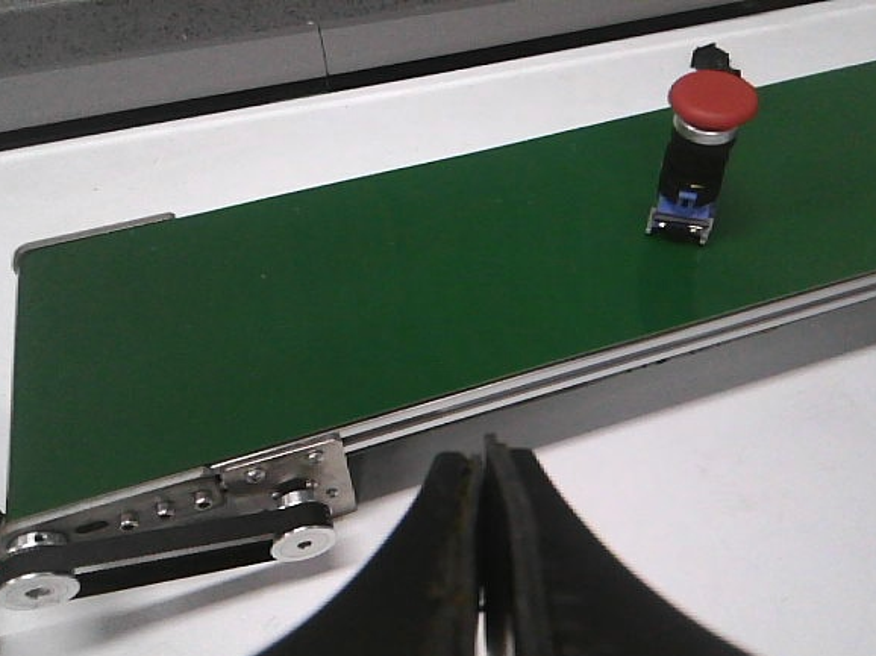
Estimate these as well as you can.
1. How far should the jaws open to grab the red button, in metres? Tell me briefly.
The real width of the red button is roughly 0.036 m.
